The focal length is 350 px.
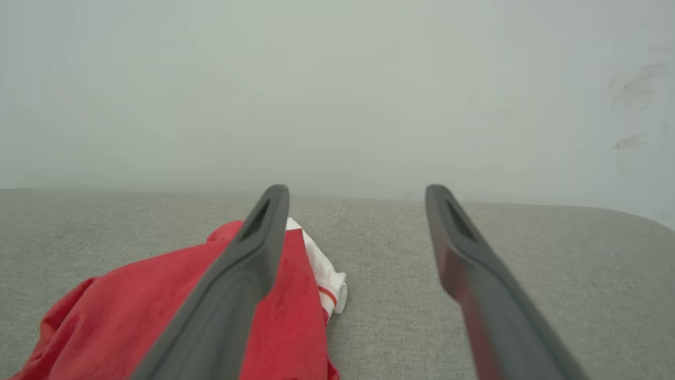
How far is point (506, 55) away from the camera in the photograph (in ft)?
1.59

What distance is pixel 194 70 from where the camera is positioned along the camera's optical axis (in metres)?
0.56

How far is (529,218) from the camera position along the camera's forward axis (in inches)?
15.71

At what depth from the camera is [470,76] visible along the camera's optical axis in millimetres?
507

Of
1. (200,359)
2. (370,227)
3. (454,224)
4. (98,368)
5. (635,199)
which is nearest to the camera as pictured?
(200,359)

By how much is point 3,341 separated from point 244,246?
12.56 inches

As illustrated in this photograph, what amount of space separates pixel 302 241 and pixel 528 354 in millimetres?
241

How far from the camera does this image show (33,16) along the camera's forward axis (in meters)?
0.55

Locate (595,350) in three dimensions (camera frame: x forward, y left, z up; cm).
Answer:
(24.6, -19.1, -12.0)

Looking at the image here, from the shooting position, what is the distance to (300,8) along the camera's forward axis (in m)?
0.49

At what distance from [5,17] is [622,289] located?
92.6 centimetres

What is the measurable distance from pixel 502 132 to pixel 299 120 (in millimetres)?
334

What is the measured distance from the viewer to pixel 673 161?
0.53 meters

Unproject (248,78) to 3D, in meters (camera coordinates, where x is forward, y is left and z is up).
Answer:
(0.553, 0.143, 0.179)

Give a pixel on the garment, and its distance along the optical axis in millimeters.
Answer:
(114, 335), 182 millimeters

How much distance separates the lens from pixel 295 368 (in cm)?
20.2

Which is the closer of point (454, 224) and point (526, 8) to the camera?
point (454, 224)

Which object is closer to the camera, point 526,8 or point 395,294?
point 395,294
